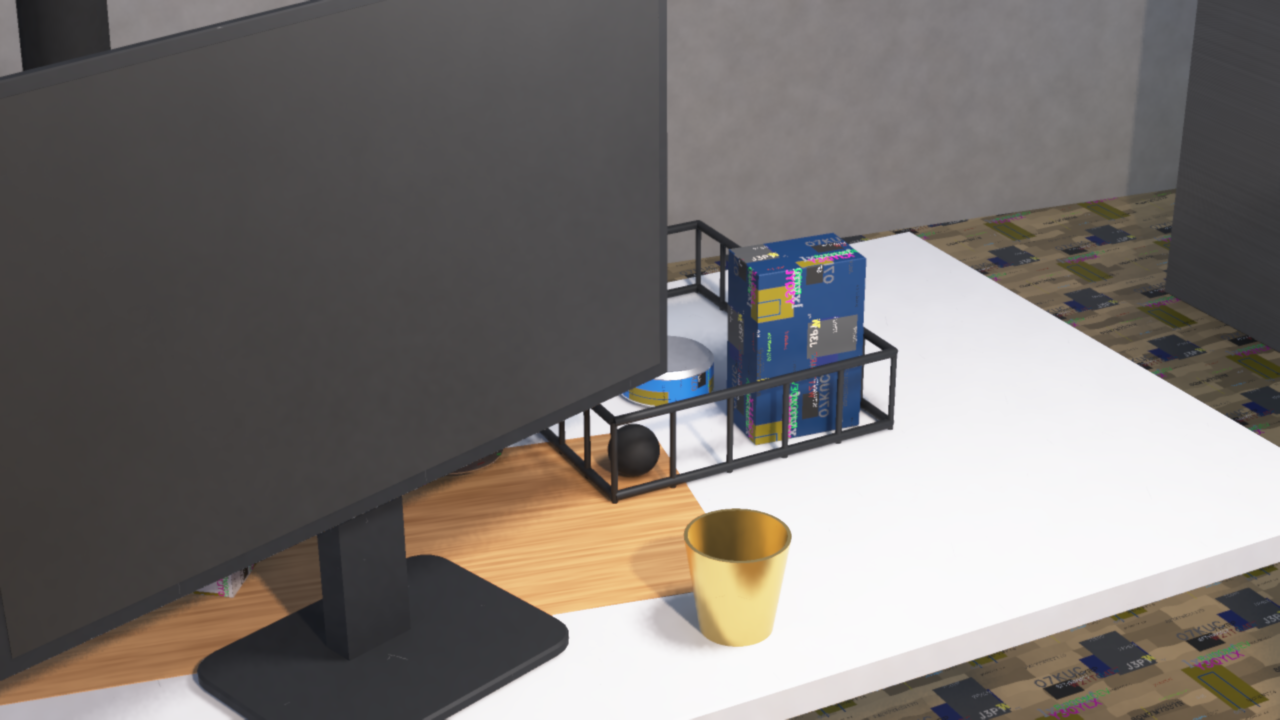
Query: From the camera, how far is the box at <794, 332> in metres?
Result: 1.66m
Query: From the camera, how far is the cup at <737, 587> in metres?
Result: 1.39m
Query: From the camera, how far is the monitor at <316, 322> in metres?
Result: 1.26m
